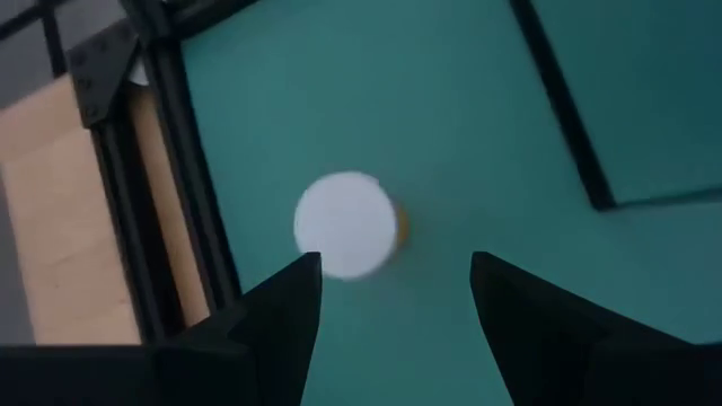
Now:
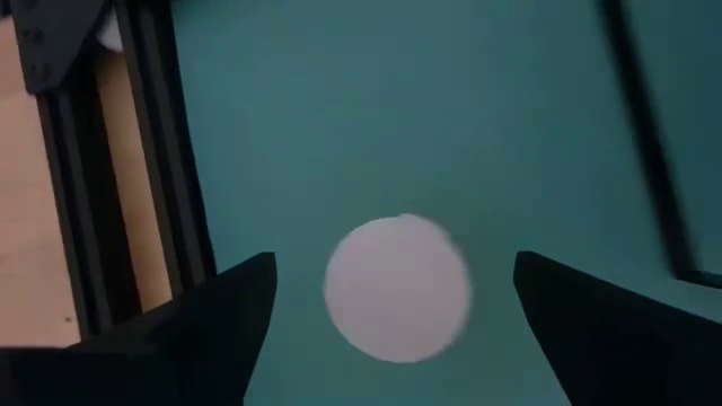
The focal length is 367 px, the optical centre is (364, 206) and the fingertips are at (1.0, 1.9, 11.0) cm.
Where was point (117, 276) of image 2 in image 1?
[156, 263]
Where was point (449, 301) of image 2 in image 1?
[380, 228]
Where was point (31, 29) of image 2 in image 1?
[84, 78]
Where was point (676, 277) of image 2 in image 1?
[596, 209]
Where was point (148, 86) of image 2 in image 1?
[168, 110]
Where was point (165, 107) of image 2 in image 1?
[182, 125]
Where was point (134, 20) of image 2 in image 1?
[155, 61]
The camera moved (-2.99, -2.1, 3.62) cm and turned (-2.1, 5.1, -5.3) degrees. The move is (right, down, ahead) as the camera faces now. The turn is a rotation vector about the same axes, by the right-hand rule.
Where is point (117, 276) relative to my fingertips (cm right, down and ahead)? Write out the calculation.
Same point in image 1: (156, 263)
Lens distortion: small
With the camera's turn undone = (156, 263) rotated by (2.1, -5.1, 5.3) degrees = (107, 230)
Shift in y = 230 − 276 = -46 px
Pixels from centre = 230 − 206 = 24 px
Depth = (focal length × move down − pixels from centre × move ahead) ÷ shift = (367 × (-2.1) − 24 × 3.62) ÷ (-46) = (-770.7 − 86.88) ÷ (-46) = -857.58 ÷ (-46) = 18.6 cm
Right of the camera = (x − centre x) × depth ÷ focal length = (117 − 364) × 18.6 ÷ 367 = -12.5 cm
Down from the camera = (y − centre y) × depth ÷ focal length = (276 − 206) × 18.6 ÷ 367 = 3.5 cm
Offset = (right, down, depth) − fingertips = (-12.5, 3.5, 18.6) − (1.0, 1.9, 11.0) = (-13.5, 1.6, 7.6) cm
Would closing now pinch that exact spot? no
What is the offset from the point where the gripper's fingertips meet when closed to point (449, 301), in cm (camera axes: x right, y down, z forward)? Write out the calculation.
Same point in image 1: (380, 228)
Lens distortion: small
With the camera's turn undone = (380, 228) rotated by (2.1, -5.1, 5.3) degrees = (346, 214)
Shift in x = 346 − 449 = -103 px
Pixels from centre = 346 − 364 = -18 px
Depth = (focal length × move right − pixels from centre × move ahead) ÷ shift = (367 × (-2.99) − (-18) × 3.62) ÷ (-103) = (-1097.33 − (-65.16)) ÷ (-103) = -1032.17 ÷ (-103) = 10.0 cm
Right of the camera = (x − centre x) × depth ÷ focal length = (449 − 364) × 10.0 ÷ 367 = 2.3 cm
Down from the camera = (y − centre y) × depth ÷ focal length = (301 − 206) × 10.0 ÷ 367 = 2.6 cm
Offset = (right, down, depth) − fingertips = (2.3, 2.6, 10.0) − (1.0, 1.9, 11.0) = (1.3, 0.7, -1.0) cm
Would closing now pinch that exact spot? yes
